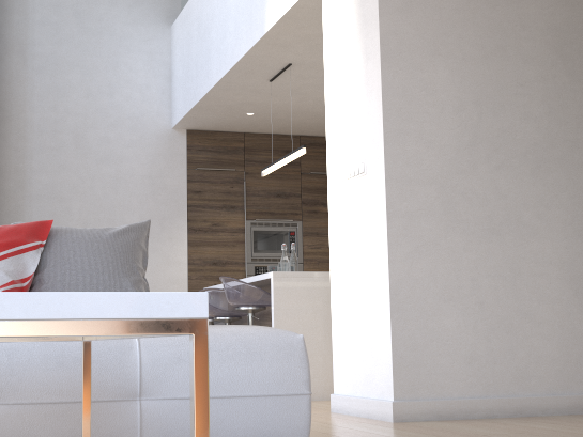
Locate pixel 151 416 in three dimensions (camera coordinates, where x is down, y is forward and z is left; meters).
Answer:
(0.54, 2.58, 0.38)

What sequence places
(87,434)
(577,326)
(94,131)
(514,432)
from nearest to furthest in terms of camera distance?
1. (87,434)
2. (514,432)
3. (577,326)
4. (94,131)

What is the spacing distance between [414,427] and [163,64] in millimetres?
6004

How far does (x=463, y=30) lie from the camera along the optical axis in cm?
494

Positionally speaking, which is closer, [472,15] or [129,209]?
[472,15]

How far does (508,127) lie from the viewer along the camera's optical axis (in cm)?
496

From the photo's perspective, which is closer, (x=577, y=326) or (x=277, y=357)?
(x=277, y=357)

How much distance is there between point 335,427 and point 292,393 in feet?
5.31

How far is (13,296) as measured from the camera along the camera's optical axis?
110 cm

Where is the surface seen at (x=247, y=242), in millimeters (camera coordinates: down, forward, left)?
(234, 9440, 439)

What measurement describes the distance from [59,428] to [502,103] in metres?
3.22

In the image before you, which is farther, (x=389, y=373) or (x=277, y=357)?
(x=389, y=373)

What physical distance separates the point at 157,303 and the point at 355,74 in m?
4.02

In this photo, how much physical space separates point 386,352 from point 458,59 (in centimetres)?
154

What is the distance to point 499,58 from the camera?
16.4 ft

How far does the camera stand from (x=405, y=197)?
4707mm

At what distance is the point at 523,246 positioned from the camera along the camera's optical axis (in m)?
4.89

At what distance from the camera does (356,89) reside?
5.03 meters

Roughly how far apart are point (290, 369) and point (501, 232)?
2401mm

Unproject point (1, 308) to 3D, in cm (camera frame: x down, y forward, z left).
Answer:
(11, 109, 34)

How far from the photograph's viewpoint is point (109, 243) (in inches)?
133

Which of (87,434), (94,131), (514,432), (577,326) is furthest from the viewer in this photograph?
(94,131)

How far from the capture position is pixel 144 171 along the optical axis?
9.18 meters
